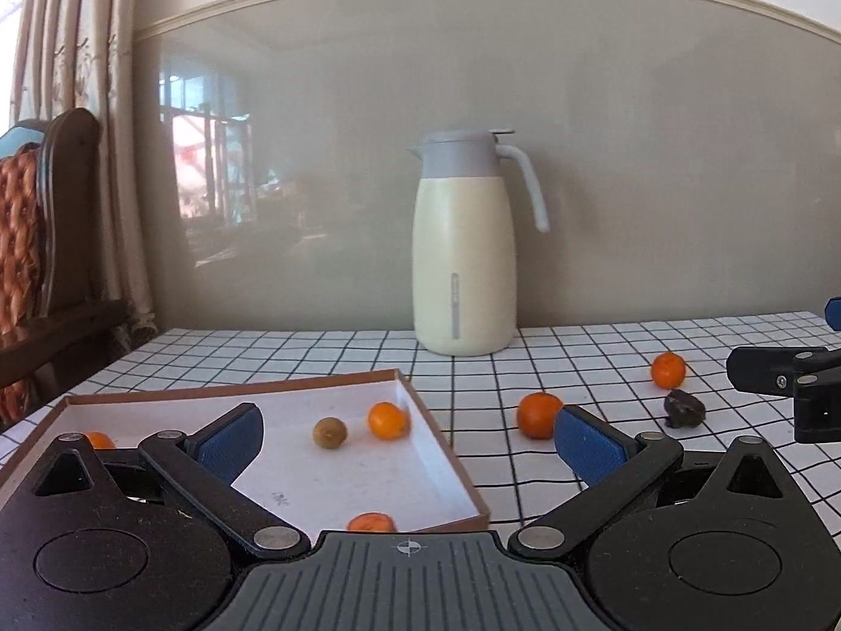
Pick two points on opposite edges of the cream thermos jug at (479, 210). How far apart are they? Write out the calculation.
Physical size ≈ 26.8 cm
Edges: (478, 131), (481, 354)
Apparent size = sqrt((481 - 478)^2 + (354 - 131)^2) = 223 px
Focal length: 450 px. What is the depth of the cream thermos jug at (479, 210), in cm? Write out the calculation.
Depth = focal length * physical size / apparent size = 450 * 26.8 / 223 = 54.1 cm
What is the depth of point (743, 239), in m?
0.603
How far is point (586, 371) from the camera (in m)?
0.481
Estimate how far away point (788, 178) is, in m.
0.566
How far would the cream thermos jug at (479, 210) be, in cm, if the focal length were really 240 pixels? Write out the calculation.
Depth = focal length * physical size / apparent size = 240 * 26.8 / 223 = 28.8 cm
